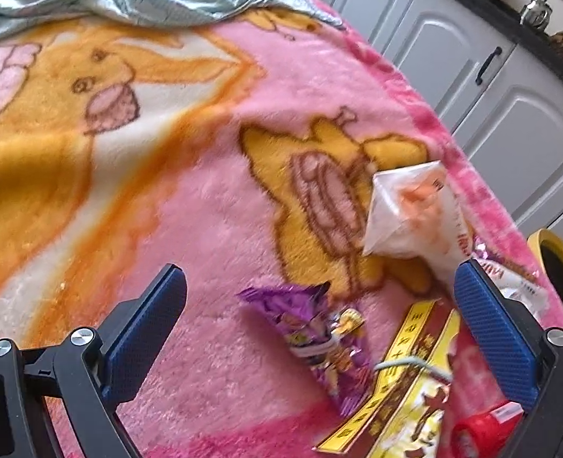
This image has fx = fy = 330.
- Estimate the distance that separates the spot at (417, 159) and the spot at (177, 203). (in meters) Roughly is fine. Return JSON.
- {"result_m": 0.24}
- What's the length of the vector from the spot at (176, 204) to the spot at (494, 385), in meters? Roughly is fine. Return JSON.
- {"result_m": 0.26}
- camera-to-spot at (417, 159) minus camera-to-spot at (494, 385), in meters? Roughly is fine. Return JSON.
- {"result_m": 0.12}
- Is the spot at (176, 204) further back in the scene than the spot at (246, 127)? Return JSON.
- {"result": false}
- What's the camera's distance to the spot at (88, 92), in meters? Roughly is fine. Return JSON.
- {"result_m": 0.23}
- Who's closer to the camera, the spot at (205, 323) or the spot at (177, 203)? Return JSON.
- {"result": "spot at (205, 323)"}
